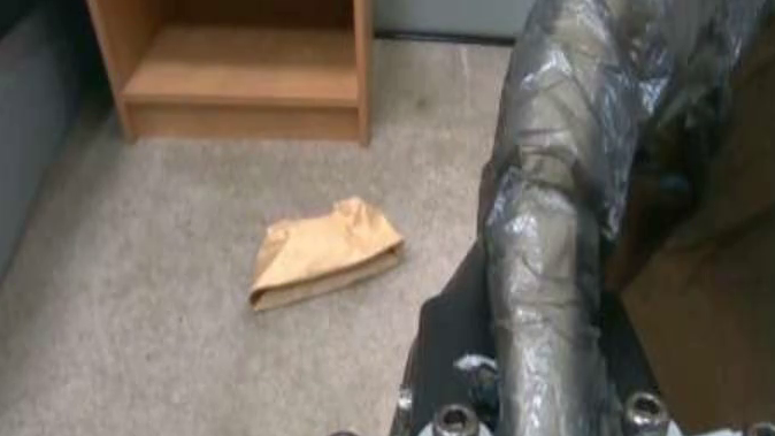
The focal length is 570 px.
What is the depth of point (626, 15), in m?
0.140
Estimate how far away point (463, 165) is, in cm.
90.7
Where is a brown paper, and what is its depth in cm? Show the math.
Pixel: (319, 255)
Edge pixels: (255, 273), (392, 227)
Apparent size = √((392 - 255)² + (273 - 227)²) = 145 px
True size ≈ 17.7 cm
Depth = focal length · true size / apparent size = 570 · 17.7 / 145 = 69.6 cm
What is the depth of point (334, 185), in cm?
85.8
